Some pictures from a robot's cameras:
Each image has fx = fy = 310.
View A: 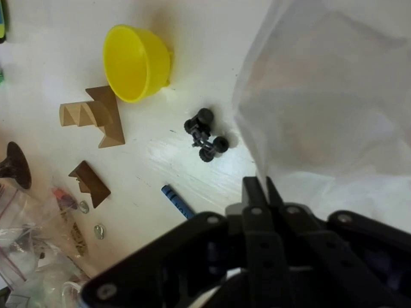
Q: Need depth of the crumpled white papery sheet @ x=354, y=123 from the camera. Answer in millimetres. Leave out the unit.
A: 183
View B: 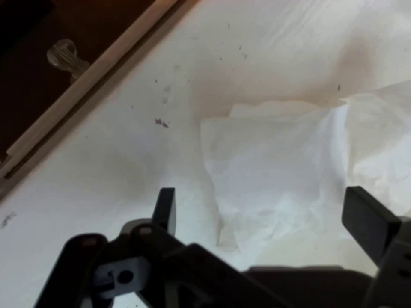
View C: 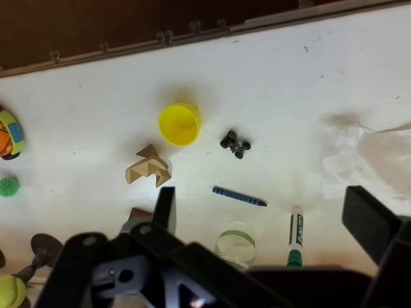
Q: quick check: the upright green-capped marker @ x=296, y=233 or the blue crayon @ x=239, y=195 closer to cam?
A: upright green-capped marker
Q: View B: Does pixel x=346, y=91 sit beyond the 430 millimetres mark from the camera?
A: no
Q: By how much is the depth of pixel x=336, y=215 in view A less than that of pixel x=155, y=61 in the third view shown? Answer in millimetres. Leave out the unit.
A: 312
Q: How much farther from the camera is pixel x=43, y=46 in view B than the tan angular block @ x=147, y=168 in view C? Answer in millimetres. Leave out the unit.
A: 428
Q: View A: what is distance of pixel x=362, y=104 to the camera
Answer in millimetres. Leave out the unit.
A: 178
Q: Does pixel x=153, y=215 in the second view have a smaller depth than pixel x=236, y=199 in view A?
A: yes
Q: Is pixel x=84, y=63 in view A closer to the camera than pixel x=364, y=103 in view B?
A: no
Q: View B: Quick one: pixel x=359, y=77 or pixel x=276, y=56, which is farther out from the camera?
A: pixel x=359, y=77
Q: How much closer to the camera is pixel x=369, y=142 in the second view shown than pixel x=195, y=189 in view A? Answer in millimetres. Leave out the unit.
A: 111
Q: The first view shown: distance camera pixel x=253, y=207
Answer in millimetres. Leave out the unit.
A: 131
